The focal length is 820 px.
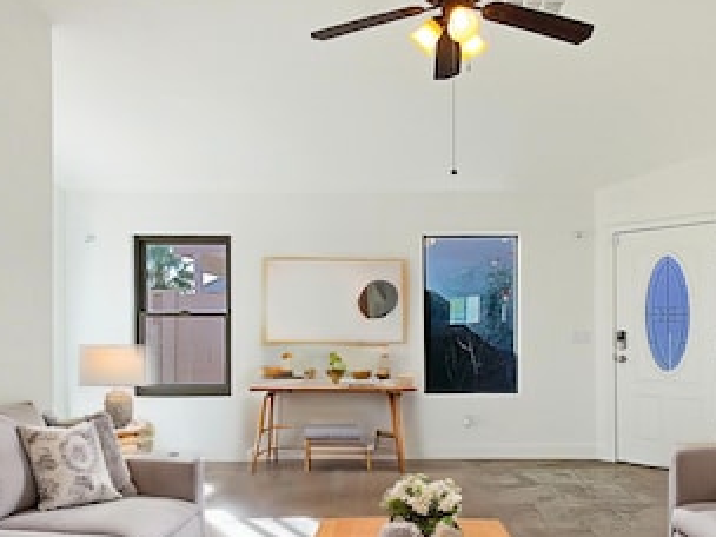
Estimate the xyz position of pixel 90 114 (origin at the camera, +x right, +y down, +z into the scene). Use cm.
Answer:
(-183, -105, 593)

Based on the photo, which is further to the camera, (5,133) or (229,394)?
(229,394)

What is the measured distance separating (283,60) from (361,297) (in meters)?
2.83

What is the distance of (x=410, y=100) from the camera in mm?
5700

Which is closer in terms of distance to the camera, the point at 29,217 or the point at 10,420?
the point at 10,420

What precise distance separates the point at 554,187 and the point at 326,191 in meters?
2.06

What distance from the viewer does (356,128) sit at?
20.2ft

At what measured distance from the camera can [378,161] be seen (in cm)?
678

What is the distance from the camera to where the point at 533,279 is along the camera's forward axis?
7408 mm

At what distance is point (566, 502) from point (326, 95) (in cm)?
321

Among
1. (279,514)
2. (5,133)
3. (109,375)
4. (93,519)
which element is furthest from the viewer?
(109,375)

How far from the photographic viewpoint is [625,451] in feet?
22.8

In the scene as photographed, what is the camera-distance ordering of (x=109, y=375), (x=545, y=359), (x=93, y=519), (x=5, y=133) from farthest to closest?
(x=545, y=359), (x=109, y=375), (x=5, y=133), (x=93, y=519)

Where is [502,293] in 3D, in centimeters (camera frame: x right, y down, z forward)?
(135, 24, 751)

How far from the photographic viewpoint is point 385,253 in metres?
7.53

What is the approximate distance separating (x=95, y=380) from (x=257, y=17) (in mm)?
3077

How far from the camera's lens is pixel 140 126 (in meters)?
6.11

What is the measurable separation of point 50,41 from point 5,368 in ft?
5.88

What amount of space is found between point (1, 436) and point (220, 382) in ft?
13.9

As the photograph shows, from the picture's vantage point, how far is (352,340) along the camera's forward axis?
741 centimetres

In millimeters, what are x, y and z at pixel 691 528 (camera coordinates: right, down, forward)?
(1376, 1075, 3223)

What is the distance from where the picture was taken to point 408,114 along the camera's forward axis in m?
5.92

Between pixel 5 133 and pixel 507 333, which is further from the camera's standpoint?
pixel 507 333
